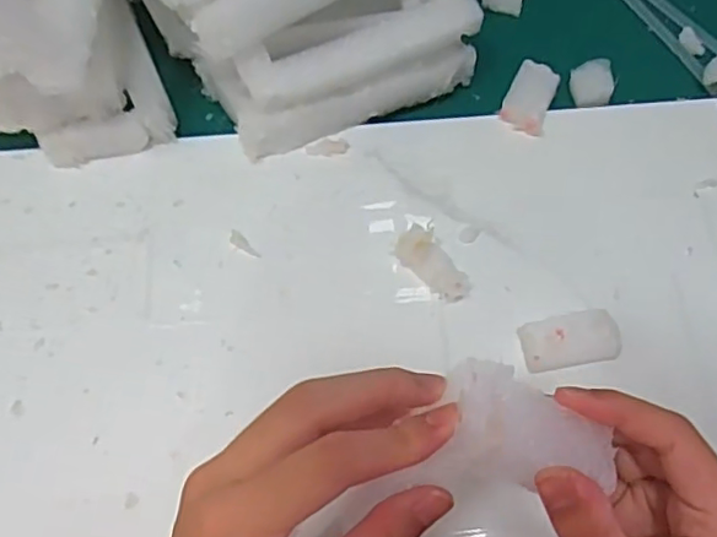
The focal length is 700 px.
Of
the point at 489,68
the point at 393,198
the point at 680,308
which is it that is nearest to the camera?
the point at 680,308

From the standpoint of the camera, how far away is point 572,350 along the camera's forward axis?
37.6 cm

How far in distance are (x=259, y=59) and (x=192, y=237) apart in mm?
113

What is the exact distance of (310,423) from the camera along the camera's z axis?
23.4 centimetres

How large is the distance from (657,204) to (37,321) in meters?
0.377

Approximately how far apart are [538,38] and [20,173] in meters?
0.359

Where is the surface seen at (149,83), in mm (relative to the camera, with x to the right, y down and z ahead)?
(-128, -114, 462)

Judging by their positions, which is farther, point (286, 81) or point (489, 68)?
point (489, 68)

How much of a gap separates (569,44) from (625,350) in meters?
0.241

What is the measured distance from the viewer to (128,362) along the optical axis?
0.406 metres

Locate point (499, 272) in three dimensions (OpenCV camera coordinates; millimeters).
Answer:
(85, 3, 415)

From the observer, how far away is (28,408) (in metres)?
0.398

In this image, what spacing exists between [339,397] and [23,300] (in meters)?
0.266

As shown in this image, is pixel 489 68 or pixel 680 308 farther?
pixel 489 68

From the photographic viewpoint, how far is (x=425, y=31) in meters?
0.436

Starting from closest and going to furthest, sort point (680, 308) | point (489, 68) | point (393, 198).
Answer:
point (680, 308), point (393, 198), point (489, 68)

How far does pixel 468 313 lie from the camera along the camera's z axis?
40.3cm

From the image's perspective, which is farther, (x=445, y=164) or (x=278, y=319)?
(x=445, y=164)

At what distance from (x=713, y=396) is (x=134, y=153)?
38.0cm

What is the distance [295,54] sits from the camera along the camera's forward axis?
43.0 centimetres

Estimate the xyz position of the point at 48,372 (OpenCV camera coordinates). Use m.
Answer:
(-0.169, 0.058, 0.406)

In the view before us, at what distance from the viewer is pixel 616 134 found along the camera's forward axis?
454 mm

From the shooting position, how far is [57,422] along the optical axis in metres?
0.393
